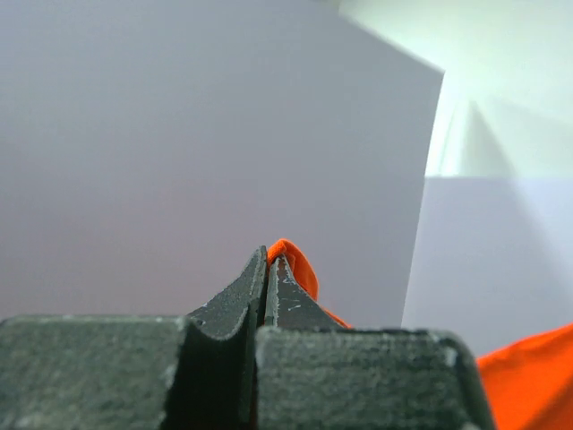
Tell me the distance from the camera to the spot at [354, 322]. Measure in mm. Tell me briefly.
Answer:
1025 millimeters.
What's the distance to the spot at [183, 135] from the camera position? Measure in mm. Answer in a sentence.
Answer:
I'd estimate 670 millimeters.
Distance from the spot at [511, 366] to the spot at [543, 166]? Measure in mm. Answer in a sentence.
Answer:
I'd say 692 millimeters.
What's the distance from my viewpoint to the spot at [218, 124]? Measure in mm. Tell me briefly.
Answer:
Estimated at 697 millimeters.
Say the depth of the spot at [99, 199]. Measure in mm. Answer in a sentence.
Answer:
I'd say 632 millimeters.
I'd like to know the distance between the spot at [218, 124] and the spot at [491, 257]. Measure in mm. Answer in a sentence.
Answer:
The distance is about 723 millimeters.
